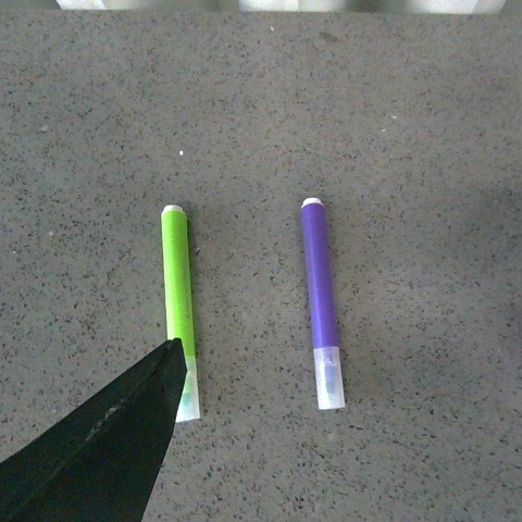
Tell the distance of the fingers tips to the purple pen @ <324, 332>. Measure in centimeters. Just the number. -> 16.0
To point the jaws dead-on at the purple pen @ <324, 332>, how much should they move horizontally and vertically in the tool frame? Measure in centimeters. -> 0.4 left, 9.4 down
